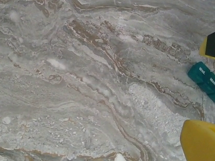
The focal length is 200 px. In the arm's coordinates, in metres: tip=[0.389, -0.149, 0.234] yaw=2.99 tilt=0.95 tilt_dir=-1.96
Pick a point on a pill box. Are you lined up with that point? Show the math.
Pill box: at (208, 82)
Going straight down, the gripper lands at: (31, 148)
Error right in the image ~ 0.331 m
Error up in the image ~ 0.123 m
Image right, in the arm's axes = (cos(yaw), sin(yaw)) = (cos(2.99), sin(2.99)) = (-0.989, 0.151)
Image up, in the arm's axes = (-sin(yaw), cos(yaw)) = (-0.151, -0.989)
Move = error right * image right + error up * image up = 0.331 * (-0.989, 0.151) + 0.123 * (-0.151, -0.989) = (-0.346, -0.072) m
Target = tip + move = (0.389, -0.149) + (-0.346, -0.072) = (0.043, -0.221) m
Distance to move = sqrt((-0.346)**2 + (-0.072)**2) = 0.353 m
Lined up (within 0.02 m)? 0.353 >= 0.02, so no
